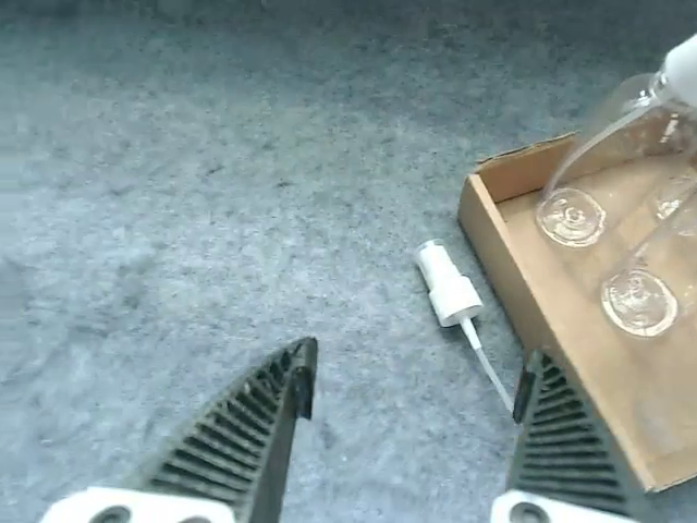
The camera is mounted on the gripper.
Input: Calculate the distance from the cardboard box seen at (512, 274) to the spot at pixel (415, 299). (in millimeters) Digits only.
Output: 53
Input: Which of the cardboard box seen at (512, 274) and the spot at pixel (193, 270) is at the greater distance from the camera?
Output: spot at pixel (193, 270)
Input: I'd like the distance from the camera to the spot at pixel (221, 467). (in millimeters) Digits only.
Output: 85
